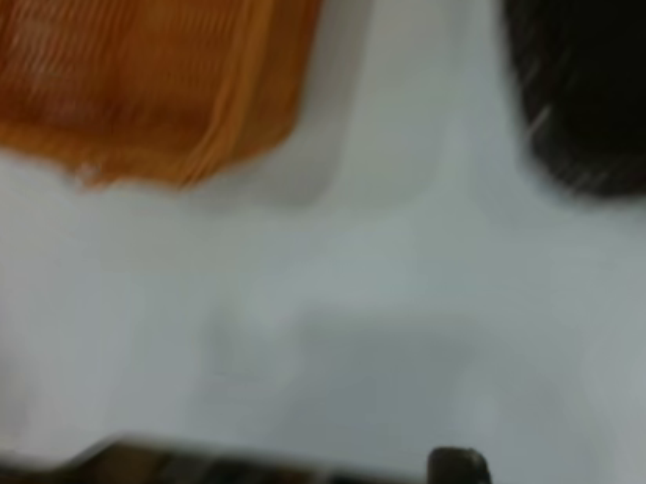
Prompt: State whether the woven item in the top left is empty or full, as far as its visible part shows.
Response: Empty in the visible part

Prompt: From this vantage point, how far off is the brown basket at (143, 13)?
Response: 56 cm

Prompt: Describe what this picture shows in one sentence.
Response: A blurry view of a pale surface with part of an orange-brown woven basket at the top left, a dark basket-like object at the top right, and dark shapes along the bottom edge.

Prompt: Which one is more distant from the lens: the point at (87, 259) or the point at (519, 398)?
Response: the point at (87, 259)

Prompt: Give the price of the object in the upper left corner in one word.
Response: Unknown

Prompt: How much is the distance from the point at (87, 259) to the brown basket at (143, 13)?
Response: 16 cm

